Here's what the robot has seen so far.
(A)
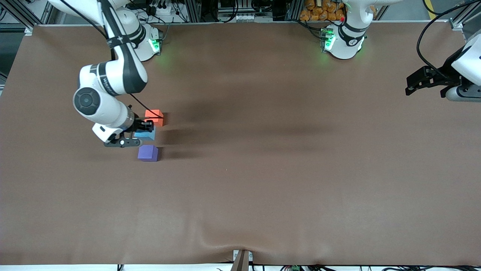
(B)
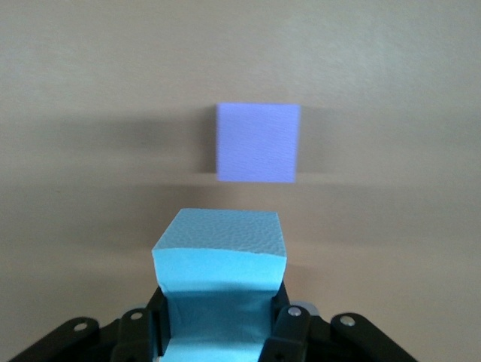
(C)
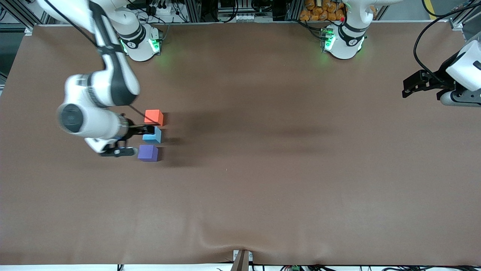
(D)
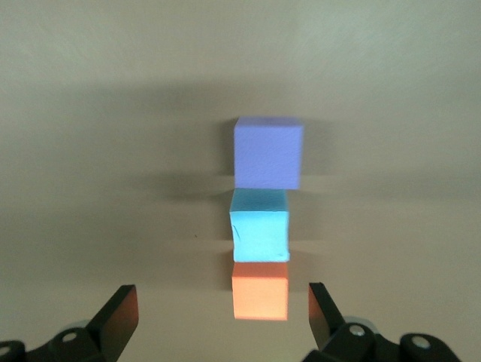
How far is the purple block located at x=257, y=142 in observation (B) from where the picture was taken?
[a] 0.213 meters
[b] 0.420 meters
a
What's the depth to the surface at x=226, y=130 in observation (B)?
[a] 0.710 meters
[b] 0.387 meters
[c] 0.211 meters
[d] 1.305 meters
c
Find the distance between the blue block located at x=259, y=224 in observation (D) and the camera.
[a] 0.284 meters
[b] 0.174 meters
a
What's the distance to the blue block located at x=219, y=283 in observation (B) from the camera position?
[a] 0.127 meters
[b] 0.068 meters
a
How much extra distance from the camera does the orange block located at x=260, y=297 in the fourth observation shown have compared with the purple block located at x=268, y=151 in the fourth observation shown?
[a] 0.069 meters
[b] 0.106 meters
a
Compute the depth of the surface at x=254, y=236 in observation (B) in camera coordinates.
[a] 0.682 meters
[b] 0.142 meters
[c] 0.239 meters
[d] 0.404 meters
b
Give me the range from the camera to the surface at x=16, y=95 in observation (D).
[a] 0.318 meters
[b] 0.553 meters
a
